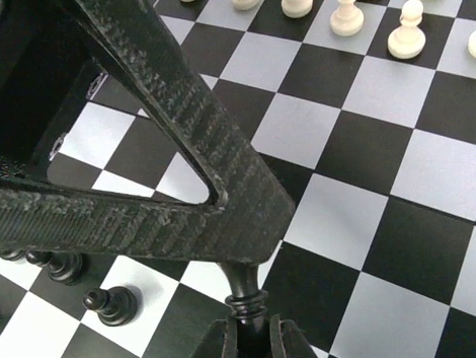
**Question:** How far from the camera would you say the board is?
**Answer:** It's roughly 0.142 m from the lens.

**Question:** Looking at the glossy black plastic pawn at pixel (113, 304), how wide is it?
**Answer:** That'd be about 0.014 m.

